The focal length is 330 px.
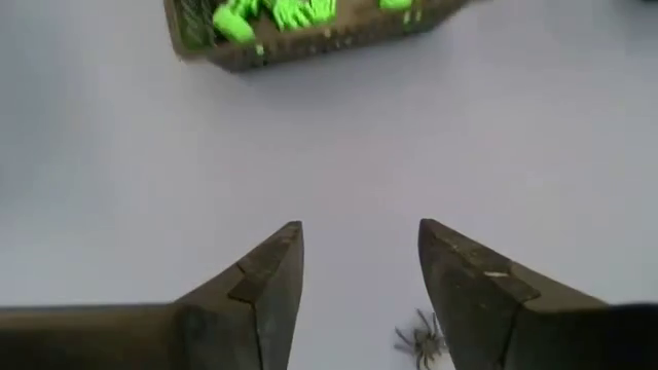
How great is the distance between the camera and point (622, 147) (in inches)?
8.10

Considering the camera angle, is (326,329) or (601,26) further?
(601,26)

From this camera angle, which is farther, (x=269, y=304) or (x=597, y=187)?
(x=597, y=187)

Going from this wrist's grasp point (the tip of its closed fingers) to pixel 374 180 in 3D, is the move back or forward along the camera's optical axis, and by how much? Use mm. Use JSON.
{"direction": "forward", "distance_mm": 90}

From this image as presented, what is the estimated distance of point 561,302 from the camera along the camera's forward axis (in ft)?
0.186

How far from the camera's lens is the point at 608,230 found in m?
0.200

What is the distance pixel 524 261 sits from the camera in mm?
197

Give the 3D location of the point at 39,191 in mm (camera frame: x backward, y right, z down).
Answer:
(-193, -168, 6)

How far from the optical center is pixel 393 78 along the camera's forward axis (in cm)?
20.6

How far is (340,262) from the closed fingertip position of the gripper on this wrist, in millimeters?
89

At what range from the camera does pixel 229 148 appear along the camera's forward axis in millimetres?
199

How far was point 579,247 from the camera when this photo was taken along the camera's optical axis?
0.653 ft

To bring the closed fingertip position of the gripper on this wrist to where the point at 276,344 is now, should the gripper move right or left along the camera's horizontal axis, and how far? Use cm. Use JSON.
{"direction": "left", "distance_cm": 2.2}

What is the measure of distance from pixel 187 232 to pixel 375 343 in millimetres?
126

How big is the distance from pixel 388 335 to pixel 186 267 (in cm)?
12.2

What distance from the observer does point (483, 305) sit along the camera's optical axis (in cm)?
6.8

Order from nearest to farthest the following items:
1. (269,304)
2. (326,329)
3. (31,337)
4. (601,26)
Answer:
(31,337)
(269,304)
(326,329)
(601,26)

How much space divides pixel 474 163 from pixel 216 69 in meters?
0.167

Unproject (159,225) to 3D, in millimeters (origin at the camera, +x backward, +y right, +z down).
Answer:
(-193, -97, 26)

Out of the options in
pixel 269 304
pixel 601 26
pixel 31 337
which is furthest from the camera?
pixel 601 26

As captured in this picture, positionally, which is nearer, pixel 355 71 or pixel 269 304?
pixel 269 304

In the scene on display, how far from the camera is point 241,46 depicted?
15.0 cm

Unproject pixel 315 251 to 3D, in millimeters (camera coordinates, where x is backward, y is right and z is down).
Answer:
(-194, -7, 40)

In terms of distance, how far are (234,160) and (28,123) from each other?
0.125 metres

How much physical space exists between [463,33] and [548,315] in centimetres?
20.2

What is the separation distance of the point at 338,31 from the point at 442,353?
184 mm

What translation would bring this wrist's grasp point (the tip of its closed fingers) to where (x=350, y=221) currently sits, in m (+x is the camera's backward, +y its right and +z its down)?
(-0.087, 0.002, 0.005)
